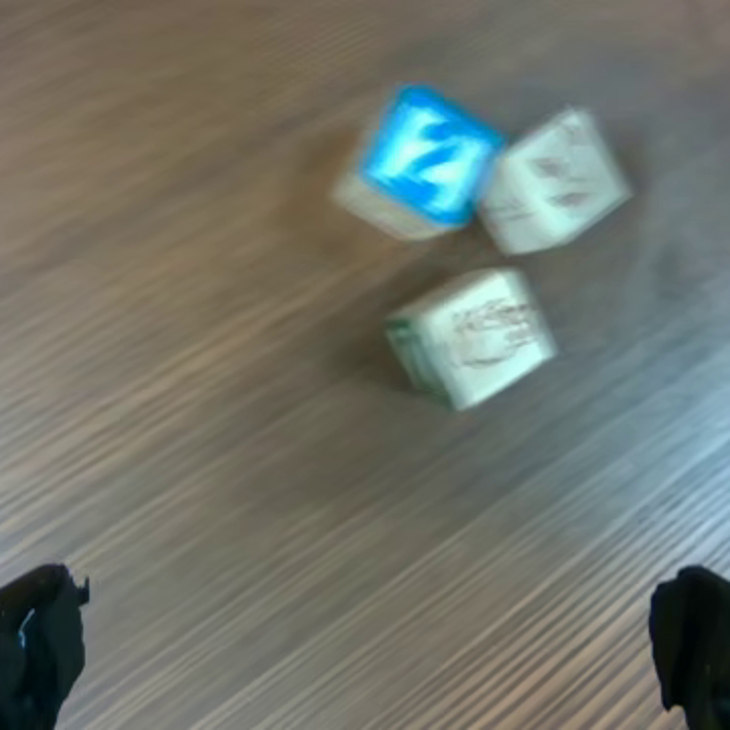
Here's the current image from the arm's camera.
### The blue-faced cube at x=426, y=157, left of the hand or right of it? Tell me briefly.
Right, I think.

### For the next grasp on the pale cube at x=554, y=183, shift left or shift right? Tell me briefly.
For the pale cube at x=554, y=183, it's right.

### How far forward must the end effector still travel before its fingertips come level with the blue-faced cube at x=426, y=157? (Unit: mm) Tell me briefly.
110 millimetres more.

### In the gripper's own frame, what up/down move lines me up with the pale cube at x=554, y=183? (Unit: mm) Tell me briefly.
It's 37 millimetres up.

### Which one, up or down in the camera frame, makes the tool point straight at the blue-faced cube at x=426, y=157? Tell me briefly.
Up, in the camera frame.

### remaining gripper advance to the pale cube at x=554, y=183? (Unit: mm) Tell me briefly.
118 millimetres forward.

